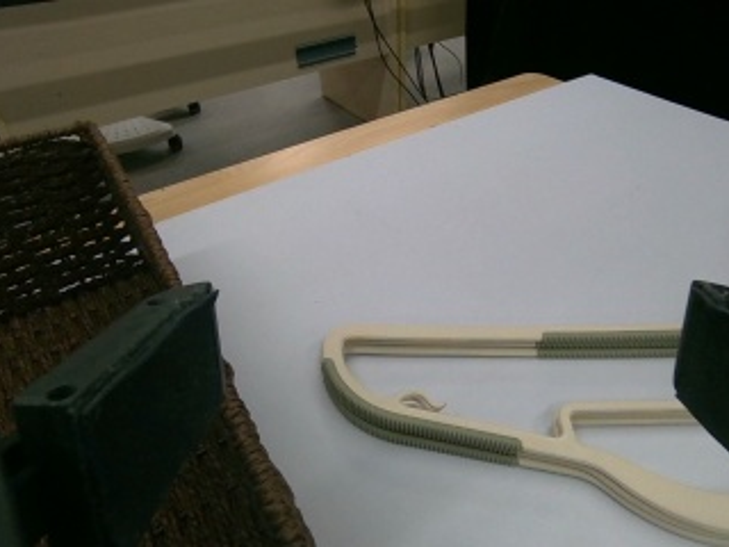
1. What's the depth of the surface at (160, 324) in this frame in centimetres? Number only.
7.9
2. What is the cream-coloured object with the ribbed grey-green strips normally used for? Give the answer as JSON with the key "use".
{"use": "hanging clothes"}
3. Which has the lower depth value, the surface at (299, 39) or the basket seen at (26, 249)?
basket seen at (26, 249)
4. Give the depth of the surface at (493, 245) relative to the camera. [centimetres] Number only.
39.4
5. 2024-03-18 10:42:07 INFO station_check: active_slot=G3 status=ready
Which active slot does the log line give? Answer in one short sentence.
The active slot in the log line is G3.
6. Give me the range from the camera to the surface at (304, 516). [centimetres] Number only.
24.2
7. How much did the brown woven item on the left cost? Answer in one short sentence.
The photo doesn't show what it cost, so I can't tell.
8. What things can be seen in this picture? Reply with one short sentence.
There is a cream hanger, a brown woven basket, a table with a white top, some cables and two dark gripper fingers.
